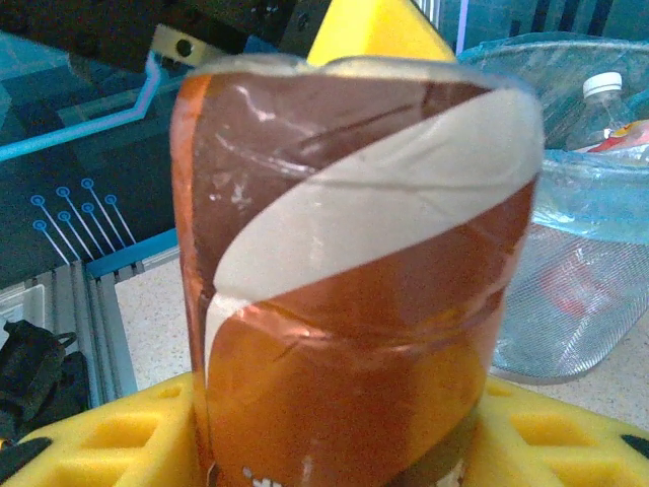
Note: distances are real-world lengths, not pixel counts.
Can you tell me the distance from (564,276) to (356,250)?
0.329m

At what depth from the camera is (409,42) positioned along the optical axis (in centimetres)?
9.9

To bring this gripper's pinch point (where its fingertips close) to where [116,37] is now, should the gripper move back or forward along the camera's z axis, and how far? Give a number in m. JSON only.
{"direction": "forward", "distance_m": 0.018}

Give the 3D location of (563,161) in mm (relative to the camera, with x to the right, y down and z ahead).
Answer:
(150, -54, 248)

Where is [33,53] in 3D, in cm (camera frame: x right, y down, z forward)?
(-37.6, -25.0, 50.6)

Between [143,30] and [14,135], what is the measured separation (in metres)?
0.579

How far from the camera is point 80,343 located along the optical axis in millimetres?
545

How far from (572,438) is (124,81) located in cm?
66.5

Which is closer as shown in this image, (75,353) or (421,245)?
(421,245)

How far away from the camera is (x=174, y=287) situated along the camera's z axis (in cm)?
60.7

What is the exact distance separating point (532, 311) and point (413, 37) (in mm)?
328

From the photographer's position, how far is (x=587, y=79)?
0.403m

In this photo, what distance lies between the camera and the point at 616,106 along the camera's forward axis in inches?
15.27

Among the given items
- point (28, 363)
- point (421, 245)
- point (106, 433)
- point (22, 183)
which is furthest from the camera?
point (22, 183)

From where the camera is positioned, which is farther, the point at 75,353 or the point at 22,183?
the point at 22,183

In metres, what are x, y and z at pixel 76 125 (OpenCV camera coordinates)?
(-0.363, -0.178, 0.572)

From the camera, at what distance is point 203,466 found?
7.7 cm

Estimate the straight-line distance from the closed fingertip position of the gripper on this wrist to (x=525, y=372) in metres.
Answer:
0.406

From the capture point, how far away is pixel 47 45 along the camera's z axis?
0.104m

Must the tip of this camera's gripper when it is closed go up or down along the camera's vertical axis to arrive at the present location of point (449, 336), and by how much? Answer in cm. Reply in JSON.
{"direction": "up", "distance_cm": 2.2}

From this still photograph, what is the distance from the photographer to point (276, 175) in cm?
4.7

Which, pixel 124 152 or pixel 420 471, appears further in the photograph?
pixel 124 152

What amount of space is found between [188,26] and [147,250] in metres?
0.646

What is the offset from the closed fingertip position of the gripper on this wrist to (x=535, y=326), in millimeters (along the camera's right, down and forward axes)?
(196, 39, 277)

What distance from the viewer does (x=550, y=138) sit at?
0.455m

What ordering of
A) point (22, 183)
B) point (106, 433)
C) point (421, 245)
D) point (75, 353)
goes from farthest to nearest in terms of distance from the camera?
point (22, 183) > point (75, 353) > point (106, 433) > point (421, 245)
